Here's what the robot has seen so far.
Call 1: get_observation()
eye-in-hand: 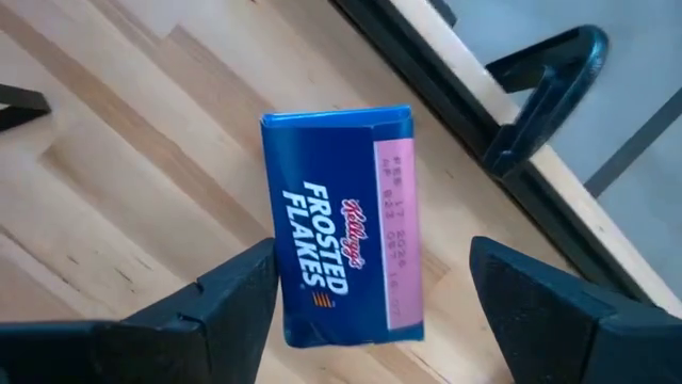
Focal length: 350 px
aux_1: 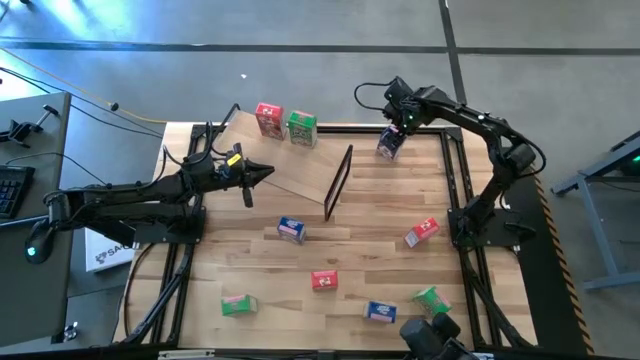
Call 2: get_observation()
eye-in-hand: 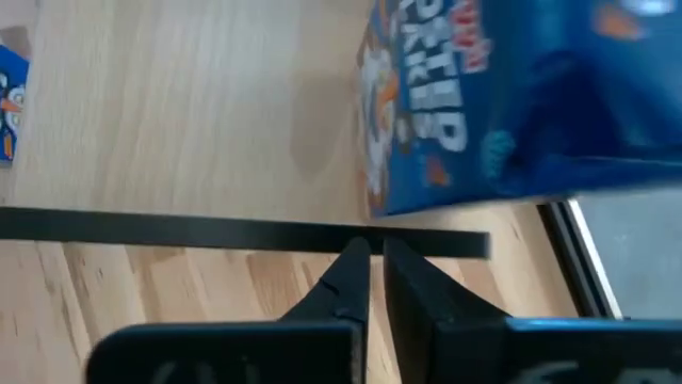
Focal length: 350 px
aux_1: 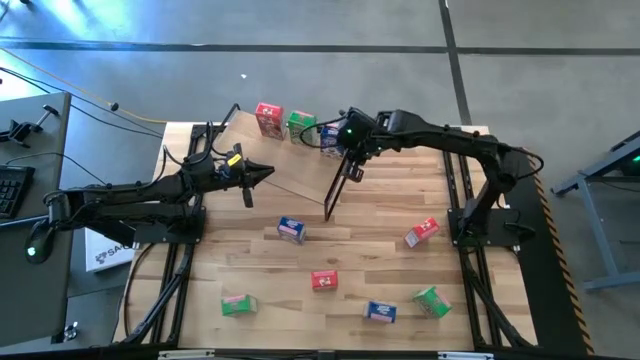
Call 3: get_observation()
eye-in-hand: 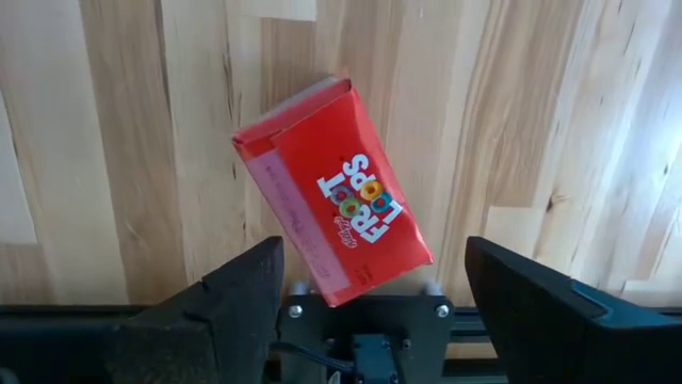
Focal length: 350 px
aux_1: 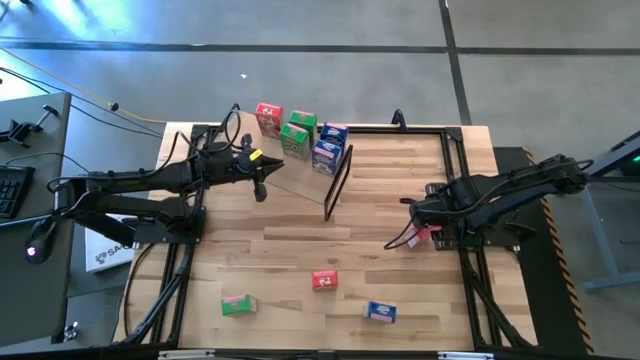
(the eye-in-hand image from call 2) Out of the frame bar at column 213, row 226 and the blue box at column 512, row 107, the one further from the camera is the frame bar.
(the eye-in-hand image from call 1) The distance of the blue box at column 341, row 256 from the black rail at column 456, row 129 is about 0.14 metres.
